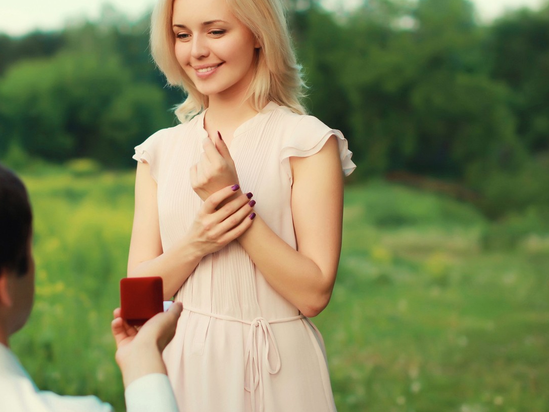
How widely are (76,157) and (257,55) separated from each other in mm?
5248

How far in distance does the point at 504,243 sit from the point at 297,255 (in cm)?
888

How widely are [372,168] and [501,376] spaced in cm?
528

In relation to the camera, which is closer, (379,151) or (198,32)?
(198,32)

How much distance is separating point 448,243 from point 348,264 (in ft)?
6.47

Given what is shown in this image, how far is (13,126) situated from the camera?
21.9 feet

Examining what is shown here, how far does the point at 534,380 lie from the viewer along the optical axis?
4.89 metres

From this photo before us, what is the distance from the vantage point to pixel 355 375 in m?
5.02

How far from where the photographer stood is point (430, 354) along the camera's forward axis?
558 centimetres

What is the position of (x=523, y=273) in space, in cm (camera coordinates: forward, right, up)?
(864, 281, -76)

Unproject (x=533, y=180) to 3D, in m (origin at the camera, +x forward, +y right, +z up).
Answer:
(10.23, 3.46, 0.34)

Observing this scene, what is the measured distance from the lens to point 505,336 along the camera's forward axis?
239 inches

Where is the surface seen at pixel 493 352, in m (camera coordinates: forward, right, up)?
(5.61, 1.61, -1.08)

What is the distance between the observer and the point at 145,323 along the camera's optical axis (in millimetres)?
1305

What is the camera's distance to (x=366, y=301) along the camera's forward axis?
7261 millimetres

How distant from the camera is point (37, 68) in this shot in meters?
6.87

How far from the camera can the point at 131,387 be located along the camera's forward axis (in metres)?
1.15

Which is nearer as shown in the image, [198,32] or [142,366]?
[142,366]

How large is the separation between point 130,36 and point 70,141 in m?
1.27

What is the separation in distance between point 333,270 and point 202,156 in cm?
39

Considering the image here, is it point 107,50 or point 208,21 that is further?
point 107,50

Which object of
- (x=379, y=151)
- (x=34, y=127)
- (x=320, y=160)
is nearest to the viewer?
(x=320, y=160)

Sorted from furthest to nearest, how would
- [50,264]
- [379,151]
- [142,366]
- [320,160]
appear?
[379,151] → [50,264] → [320,160] → [142,366]
